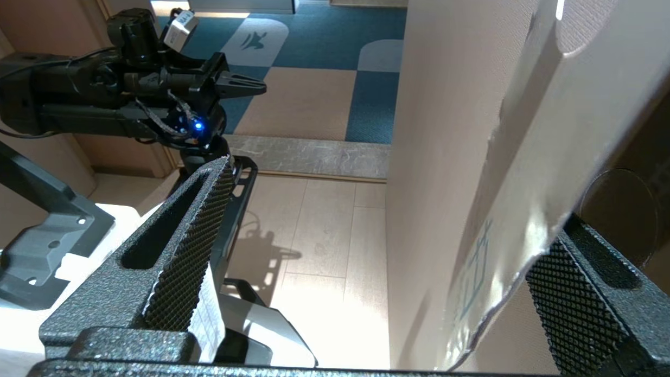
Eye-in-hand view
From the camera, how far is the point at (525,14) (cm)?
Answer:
21.6
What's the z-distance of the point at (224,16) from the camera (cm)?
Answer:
290.2
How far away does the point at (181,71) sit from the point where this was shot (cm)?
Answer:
50.8
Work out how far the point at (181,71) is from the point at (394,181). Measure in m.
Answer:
0.682
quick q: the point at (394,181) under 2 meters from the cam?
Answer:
Yes.
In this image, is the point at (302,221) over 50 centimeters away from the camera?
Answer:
Yes.
